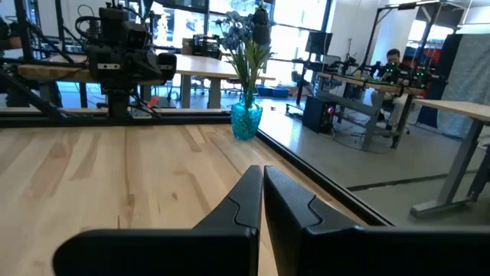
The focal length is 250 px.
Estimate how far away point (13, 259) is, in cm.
26.7
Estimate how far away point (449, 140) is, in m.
4.057
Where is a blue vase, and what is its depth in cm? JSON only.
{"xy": [246, 116], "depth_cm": 66.1}
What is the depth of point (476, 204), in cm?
218.8
